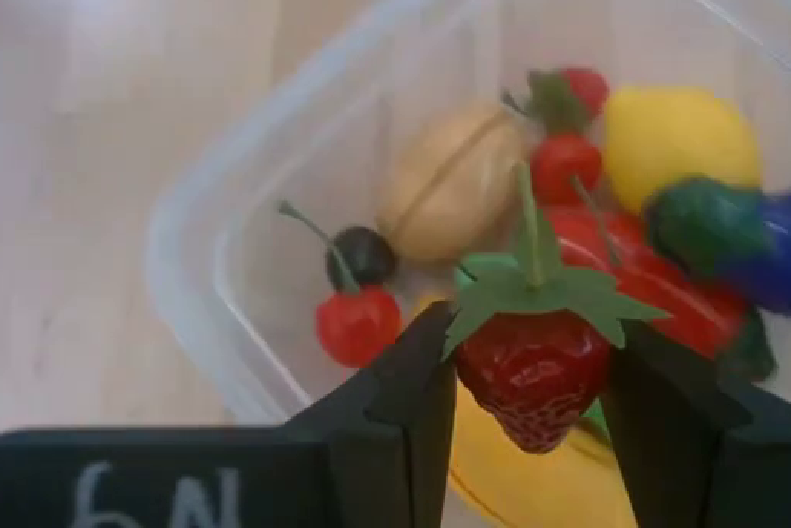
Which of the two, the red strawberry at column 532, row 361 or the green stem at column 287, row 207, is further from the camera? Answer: I think the green stem.
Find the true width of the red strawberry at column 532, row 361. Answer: It's about 2.3 cm across.
